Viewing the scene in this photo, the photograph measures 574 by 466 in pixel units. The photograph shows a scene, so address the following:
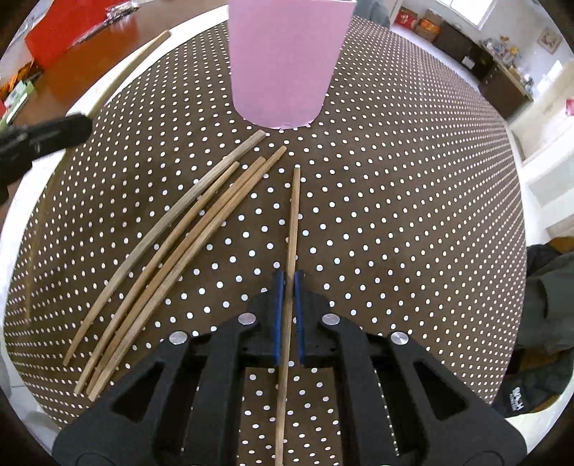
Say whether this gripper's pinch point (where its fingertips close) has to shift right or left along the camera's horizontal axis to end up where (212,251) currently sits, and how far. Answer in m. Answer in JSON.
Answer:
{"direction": "left", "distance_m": 0.049}

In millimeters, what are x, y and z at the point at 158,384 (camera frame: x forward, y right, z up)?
(45, -39, -48)

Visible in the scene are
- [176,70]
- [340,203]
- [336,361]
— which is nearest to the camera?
[336,361]

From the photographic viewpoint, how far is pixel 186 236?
0.434 feet

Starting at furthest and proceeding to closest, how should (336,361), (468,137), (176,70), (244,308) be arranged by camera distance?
(468,137)
(176,70)
(244,308)
(336,361)

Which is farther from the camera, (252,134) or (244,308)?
(252,134)

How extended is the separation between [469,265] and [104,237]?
1.026 feet

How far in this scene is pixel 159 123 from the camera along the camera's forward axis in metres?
0.160

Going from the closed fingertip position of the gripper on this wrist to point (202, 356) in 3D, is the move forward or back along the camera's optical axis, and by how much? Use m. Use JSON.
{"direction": "back", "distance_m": 0.065}

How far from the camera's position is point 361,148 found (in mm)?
175

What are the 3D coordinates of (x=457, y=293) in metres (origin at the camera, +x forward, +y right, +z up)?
(0.147, 0.151, -0.062)

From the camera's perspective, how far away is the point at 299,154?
0.164 m

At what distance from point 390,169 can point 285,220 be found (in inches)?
4.05

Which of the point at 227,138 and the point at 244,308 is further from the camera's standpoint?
the point at 227,138

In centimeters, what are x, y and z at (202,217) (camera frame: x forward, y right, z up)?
(13.7, -5.5, 0.4)

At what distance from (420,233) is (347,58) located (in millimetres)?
237

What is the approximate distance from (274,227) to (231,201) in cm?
3.3

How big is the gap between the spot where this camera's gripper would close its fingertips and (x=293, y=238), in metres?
0.029

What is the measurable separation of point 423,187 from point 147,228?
0.227 metres

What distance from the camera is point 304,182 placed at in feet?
0.515

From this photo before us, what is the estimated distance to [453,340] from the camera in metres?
0.132

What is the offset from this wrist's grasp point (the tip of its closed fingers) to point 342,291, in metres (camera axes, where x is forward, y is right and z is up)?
(0.007, 0.034, -0.008)

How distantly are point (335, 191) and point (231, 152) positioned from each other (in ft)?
0.267

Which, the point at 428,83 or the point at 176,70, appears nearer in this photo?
the point at 176,70

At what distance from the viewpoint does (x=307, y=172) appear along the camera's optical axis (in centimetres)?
16.0

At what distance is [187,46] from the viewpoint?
20.5cm

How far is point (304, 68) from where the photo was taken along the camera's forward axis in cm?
11.4
